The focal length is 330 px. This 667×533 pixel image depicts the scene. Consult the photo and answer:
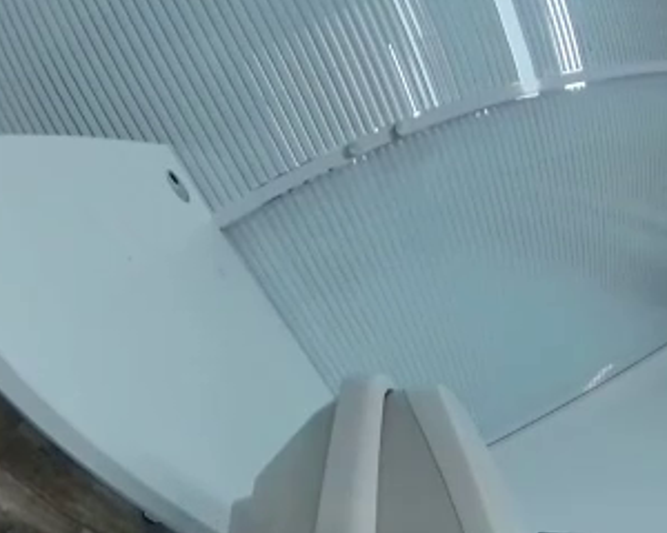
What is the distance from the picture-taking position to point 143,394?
0.852 ft

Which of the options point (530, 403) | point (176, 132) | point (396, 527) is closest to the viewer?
point (396, 527)

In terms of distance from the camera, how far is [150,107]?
2.306 feet

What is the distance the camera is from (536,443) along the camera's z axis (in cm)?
99.9

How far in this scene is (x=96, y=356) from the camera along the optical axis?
0.236 meters

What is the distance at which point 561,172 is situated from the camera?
825mm

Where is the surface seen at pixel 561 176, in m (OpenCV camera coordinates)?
(0.602, -0.285, 0.827)

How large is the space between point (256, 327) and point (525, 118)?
31.86 inches

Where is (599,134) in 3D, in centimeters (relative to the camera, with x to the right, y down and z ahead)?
(70.9, -42.9, 79.9)

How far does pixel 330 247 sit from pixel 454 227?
1.046ft

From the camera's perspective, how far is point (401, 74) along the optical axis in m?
0.733

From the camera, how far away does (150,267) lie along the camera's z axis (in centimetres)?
40.3

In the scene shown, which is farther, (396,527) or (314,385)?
(314,385)

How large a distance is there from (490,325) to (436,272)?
10.14 inches

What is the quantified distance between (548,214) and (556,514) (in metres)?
1.001

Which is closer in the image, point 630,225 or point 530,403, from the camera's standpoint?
point 630,225

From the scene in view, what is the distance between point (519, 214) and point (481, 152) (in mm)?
198

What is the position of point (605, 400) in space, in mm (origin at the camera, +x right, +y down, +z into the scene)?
(1090, 472, 996)

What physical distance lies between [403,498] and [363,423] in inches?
0.98

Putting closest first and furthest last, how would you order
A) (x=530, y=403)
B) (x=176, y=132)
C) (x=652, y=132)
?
(x=176, y=132)
(x=652, y=132)
(x=530, y=403)

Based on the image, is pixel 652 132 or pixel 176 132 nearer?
pixel 176 132

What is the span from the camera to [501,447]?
1.049m

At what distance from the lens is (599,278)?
0.922 meters
